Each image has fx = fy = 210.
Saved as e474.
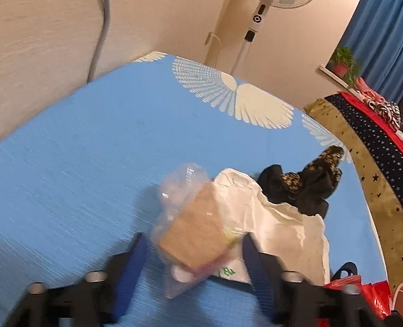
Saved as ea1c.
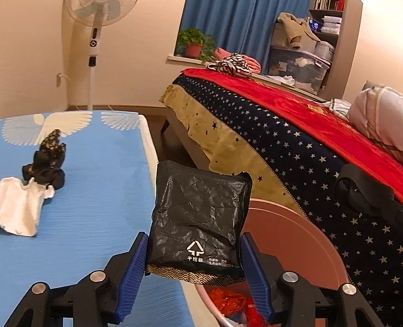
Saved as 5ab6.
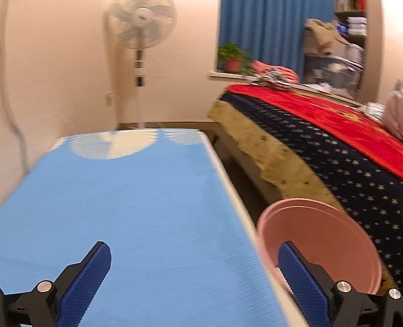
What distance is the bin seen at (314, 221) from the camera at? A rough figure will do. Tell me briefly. Roughly 38 centimeters.
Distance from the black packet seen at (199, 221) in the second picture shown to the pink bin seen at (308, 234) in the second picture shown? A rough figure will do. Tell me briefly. Estimated: 29 centimeters.
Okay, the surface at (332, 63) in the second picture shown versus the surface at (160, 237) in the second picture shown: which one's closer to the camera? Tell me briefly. the surface at (160, 237) in the second picture shown
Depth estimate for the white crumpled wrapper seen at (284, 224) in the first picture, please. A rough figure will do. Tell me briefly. Depth: 17 centimeters.
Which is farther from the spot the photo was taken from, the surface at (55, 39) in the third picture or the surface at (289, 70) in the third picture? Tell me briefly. The surface at (289, 70) in the third picture is the more distant one.
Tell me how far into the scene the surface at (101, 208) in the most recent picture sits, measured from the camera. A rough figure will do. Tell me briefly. About 32 centimeters.
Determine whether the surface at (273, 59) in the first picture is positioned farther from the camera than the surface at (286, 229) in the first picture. Yes.
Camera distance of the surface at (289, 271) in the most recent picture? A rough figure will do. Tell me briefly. About 9 centimeters.
